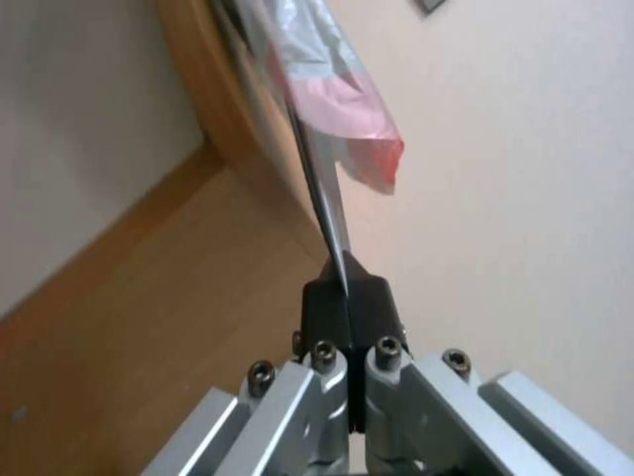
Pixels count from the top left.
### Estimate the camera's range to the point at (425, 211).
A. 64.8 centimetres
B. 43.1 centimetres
B.

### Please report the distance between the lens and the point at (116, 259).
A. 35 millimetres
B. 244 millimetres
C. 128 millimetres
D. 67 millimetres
C.

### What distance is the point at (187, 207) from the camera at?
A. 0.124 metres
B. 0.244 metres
A.

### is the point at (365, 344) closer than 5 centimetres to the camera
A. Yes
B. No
B.

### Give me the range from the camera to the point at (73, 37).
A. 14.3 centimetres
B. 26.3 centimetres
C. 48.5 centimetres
A.

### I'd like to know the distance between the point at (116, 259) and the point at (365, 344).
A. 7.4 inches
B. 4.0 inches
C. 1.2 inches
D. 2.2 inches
B.

